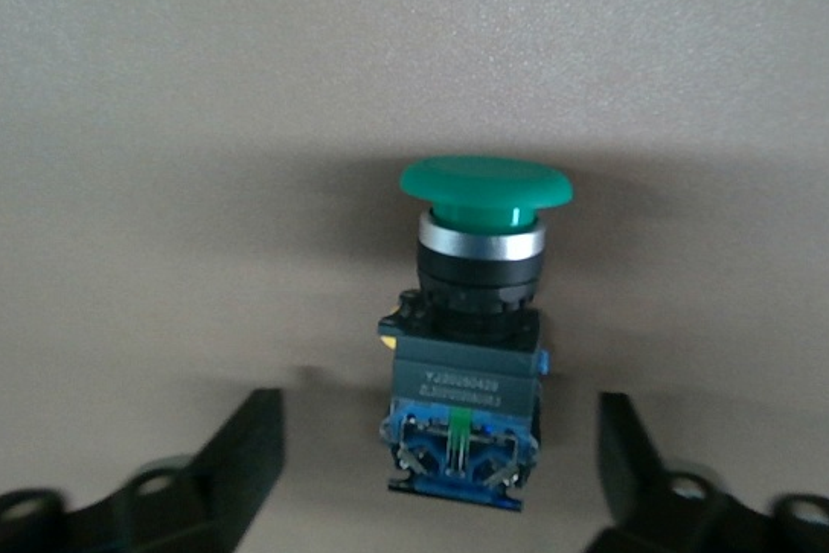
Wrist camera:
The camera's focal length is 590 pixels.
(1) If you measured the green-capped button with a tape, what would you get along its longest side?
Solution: 37 millimeters
